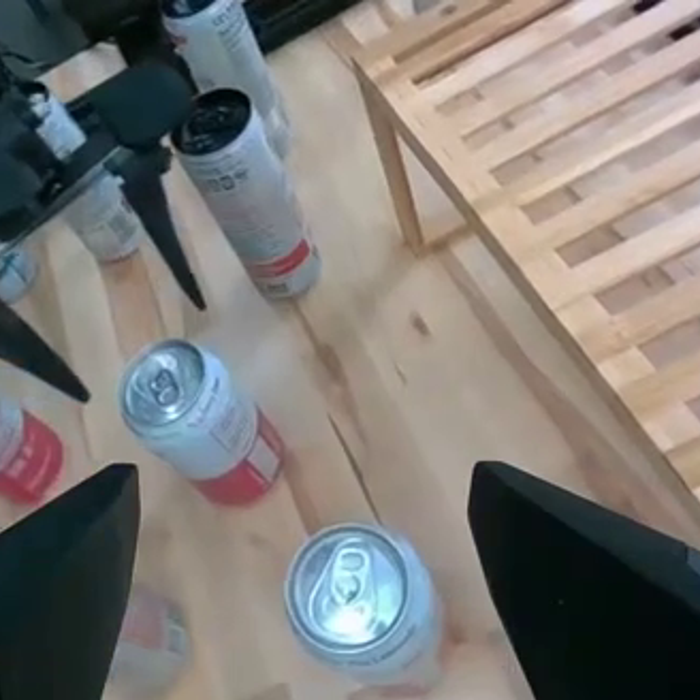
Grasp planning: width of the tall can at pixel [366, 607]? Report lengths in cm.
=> about 6.6 centimeters
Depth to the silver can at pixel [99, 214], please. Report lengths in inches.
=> about 22.6 inches
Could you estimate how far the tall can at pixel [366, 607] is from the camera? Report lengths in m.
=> about 0.288 meters
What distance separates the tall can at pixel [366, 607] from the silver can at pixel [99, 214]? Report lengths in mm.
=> about 407 millimeters
